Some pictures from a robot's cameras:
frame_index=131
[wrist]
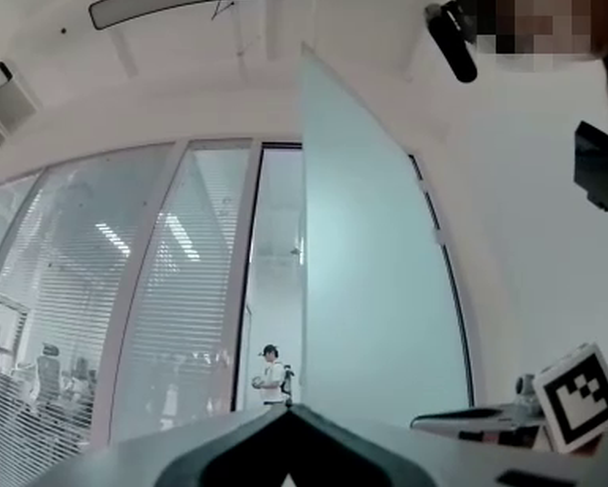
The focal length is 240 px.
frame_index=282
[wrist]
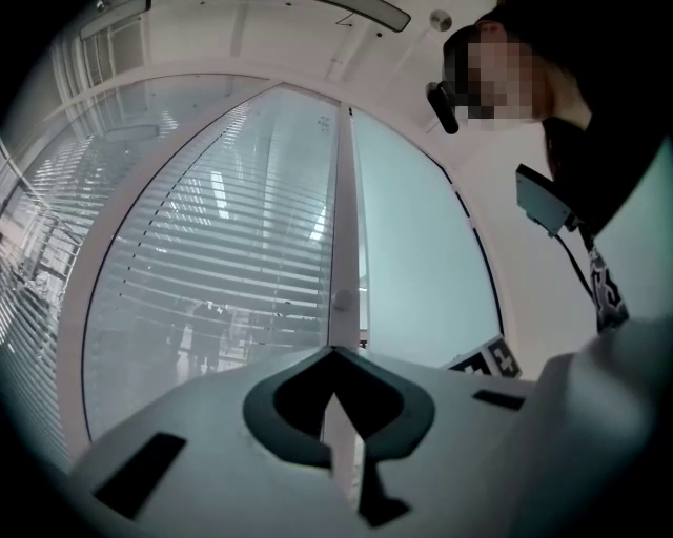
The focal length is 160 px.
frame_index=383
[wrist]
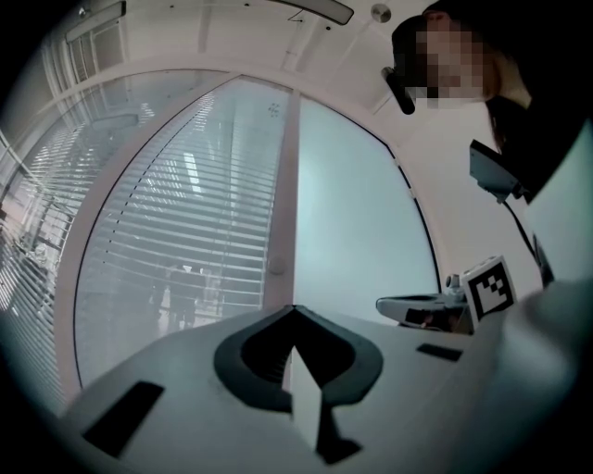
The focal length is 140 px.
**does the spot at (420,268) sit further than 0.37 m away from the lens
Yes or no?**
yes

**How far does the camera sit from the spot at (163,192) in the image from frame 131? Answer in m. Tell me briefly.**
1.094 m.

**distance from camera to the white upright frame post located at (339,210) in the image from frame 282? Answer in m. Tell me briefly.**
Estimated at 0.325 m.

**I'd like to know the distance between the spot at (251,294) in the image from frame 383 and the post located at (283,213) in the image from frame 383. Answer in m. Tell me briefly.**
Looks like 0.179 m.

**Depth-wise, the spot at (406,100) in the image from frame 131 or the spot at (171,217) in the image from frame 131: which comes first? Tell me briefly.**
Should be the spot at (171,217) in the image from frame 131.

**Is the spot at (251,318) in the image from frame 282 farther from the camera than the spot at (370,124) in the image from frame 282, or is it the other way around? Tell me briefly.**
The spot at (370,124) in the image from frame 282.

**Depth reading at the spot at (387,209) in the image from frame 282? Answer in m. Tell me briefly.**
The spot at (387,209) in the image from frame 282 sits about 0.487 m away.

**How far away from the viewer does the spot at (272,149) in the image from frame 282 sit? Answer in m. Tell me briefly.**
Roughly 0.330 m from the viewpoint.

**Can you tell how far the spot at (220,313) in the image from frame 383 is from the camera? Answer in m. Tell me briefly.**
About 0.199 m.

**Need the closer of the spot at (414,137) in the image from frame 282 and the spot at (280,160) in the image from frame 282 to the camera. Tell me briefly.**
That would be the spot at (280,160) in the image from frame 282.

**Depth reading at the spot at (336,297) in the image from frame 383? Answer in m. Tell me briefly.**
I'd say 0.325 m.

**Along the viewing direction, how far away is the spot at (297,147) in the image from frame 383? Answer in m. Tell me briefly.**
0.425 m.

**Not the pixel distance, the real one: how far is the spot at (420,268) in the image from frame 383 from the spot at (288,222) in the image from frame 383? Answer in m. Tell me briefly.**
roughly 0.696 m

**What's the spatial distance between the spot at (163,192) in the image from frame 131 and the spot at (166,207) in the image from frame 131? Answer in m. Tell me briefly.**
Roughly 0.114 m.

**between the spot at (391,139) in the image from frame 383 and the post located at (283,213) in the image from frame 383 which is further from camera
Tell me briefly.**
My answer is the spot at (391,139) in the image from frame 383.

